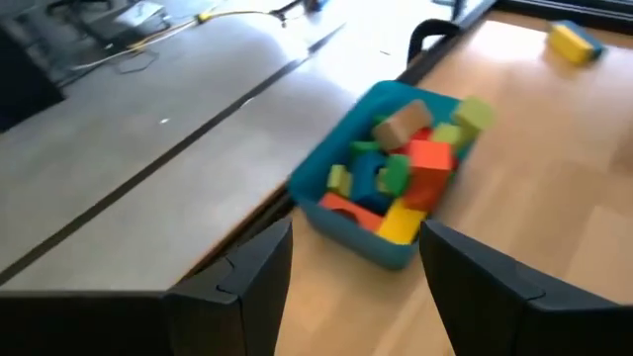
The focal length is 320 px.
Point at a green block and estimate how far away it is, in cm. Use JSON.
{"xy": [397, 174], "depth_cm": 29.0}
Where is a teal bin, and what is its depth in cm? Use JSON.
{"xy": [390, 95], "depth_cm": 36.8}
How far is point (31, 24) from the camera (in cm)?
221.8
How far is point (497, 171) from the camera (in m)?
0.351
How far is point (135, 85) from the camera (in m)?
2.188
